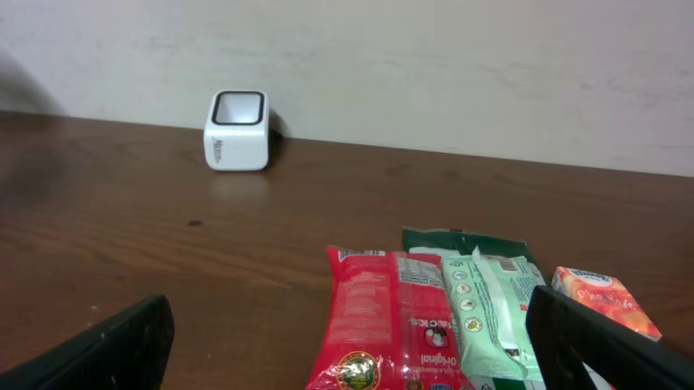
I'm wondering whether the white barcode scanner at <236, 129> is less wide than 4 cm. (yes/no) no
Checking: how far is the red snack bag at <388, 351> from my camera right now? ~23.4 cm
